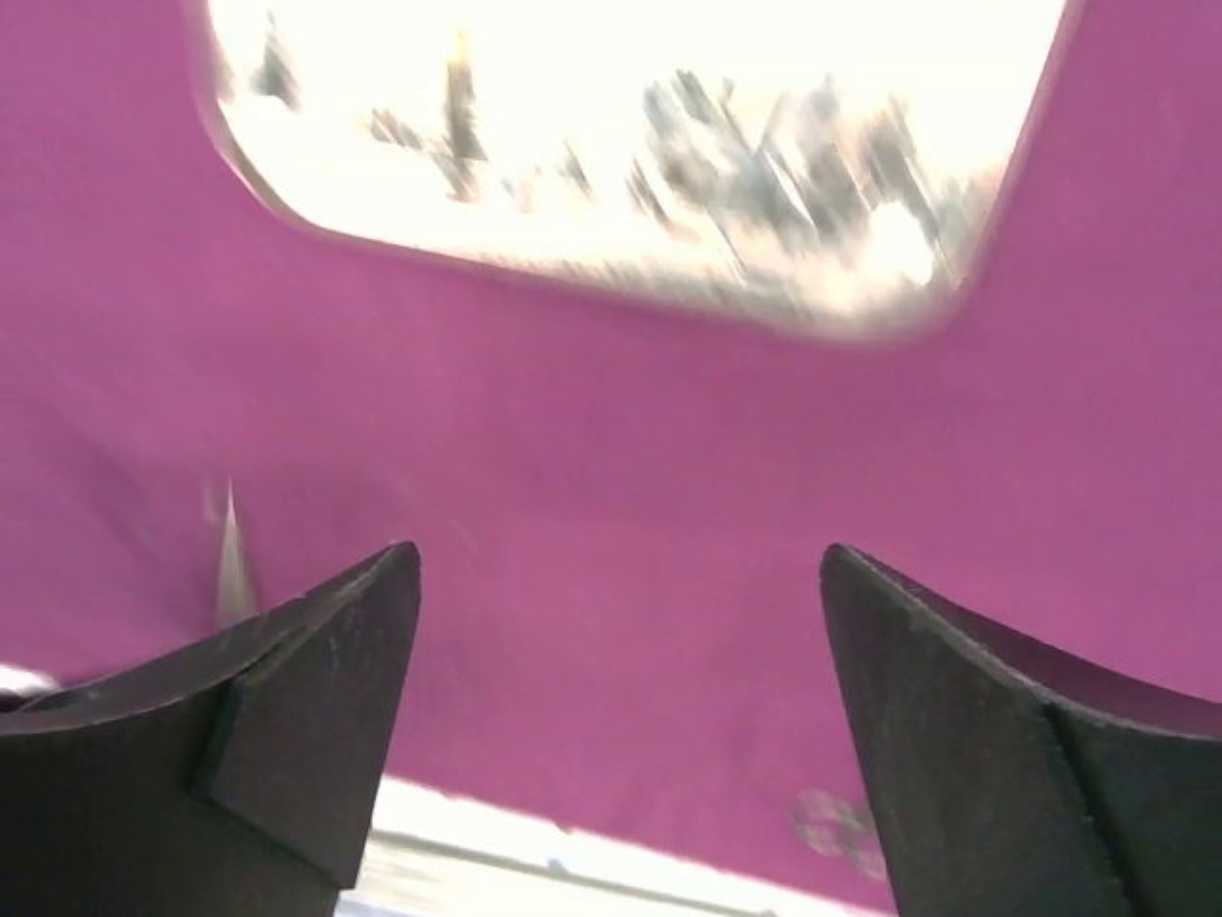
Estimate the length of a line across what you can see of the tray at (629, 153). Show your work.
Actual span ~ 25.0 cm
Opposite edges: (239, 169), (1007, 169)
Apparent span = 1007 - 239 = 768 px
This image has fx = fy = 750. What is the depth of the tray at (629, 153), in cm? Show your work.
Depth = focal length * actual span / apparent span = 750 * 25.0 / 768 = 24.4 cm
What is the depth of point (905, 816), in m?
0.105
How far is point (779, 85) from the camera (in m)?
0.215
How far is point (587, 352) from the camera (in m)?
0.265
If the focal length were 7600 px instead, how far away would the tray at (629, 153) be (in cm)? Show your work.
Depth = focal length * actual span / apparent span = 7600 * 25.0 / 768 = 247.4 cm
